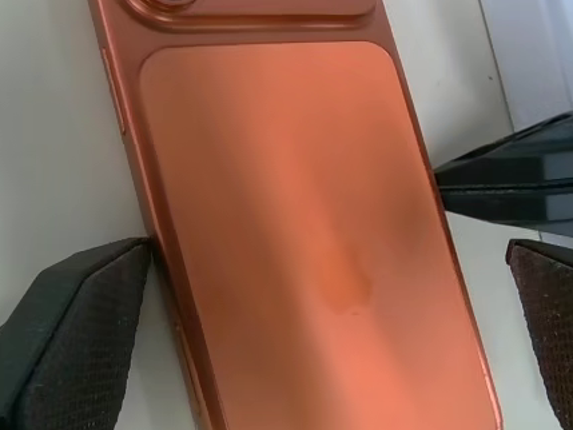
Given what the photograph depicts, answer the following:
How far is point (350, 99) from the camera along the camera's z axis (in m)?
0.12

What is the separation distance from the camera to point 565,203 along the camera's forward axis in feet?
0.41

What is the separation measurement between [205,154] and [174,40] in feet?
0.07

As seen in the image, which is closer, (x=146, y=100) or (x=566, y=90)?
(x=146, y=100)

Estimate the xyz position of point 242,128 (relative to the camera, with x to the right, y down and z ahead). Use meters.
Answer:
(-0.009, -0.017, 0.102)

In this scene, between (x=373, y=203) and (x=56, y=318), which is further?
(x=373, y=203)

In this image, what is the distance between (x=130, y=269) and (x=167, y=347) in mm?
21

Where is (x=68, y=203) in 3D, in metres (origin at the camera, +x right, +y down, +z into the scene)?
(-0.040, -0.002, 0.096)

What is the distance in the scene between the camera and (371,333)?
107 mm

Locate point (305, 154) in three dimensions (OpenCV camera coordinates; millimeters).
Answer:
(4, -12, 108)

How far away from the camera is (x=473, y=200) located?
0.13m

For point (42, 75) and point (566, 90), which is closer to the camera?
point (42, 75)

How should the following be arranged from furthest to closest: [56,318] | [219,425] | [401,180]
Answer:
[401,180]
[219,425]
[56,318]

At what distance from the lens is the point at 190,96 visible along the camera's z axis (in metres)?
0.10

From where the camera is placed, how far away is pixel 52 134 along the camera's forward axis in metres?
0.10

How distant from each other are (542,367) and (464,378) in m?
0.03

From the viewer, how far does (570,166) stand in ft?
0.40

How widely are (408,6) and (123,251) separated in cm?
12.4

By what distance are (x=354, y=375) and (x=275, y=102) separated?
57mm

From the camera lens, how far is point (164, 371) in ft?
0.33

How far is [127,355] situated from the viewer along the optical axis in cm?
8.4

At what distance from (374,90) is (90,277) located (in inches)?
2.96

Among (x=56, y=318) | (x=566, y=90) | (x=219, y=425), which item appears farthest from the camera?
(x=566, y=90)
